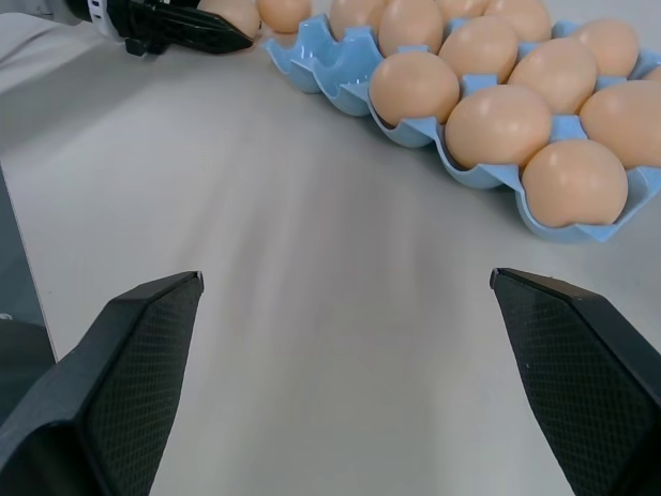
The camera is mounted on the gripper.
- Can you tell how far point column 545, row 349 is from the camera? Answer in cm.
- Estimated at 7.9 centimeters.
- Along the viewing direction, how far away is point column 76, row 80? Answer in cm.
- 33.9 centimeters from the camera.
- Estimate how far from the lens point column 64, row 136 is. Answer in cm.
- Roughly 29.1 centimeters.
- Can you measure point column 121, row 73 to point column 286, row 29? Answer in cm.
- The distance is about 13.8 centimeters.
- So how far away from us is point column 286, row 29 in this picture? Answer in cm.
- Roughly 33.7 centimeters.
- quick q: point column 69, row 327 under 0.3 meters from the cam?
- yes
